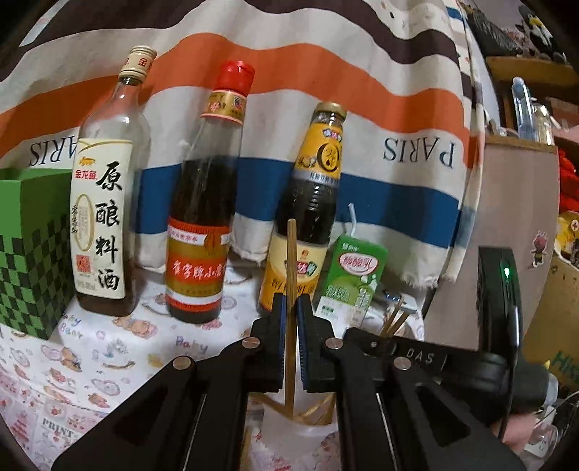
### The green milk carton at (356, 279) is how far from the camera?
It's roughly 26.3 cm from the lens.

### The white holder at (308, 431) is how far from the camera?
It's roughly 15.0 cm from the lens.

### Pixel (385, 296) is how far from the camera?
It's roughly 34.3 cm from the lens.

